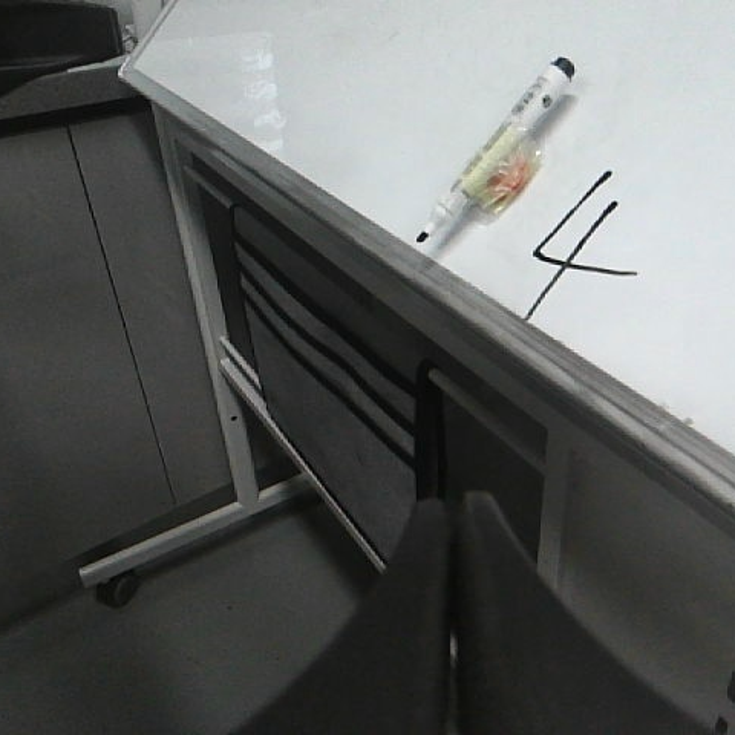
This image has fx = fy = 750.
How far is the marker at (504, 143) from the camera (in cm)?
43.0
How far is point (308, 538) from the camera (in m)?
1.46
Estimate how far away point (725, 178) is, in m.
0.36
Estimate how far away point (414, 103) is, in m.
0.53
